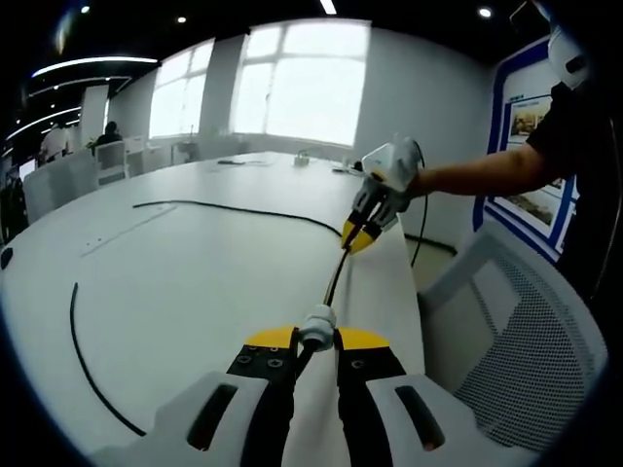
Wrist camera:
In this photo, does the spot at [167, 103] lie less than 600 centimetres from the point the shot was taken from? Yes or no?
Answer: Yes.
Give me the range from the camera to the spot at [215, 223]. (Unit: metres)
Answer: About 0.41 metres.
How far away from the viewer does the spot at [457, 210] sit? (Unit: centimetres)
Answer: About 206 centimetres.
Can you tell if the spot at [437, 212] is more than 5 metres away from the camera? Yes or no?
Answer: No.
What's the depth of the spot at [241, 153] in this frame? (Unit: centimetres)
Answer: About 258 centimetres.
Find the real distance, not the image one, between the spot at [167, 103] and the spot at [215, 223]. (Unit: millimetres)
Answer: About 4127 millimetres.
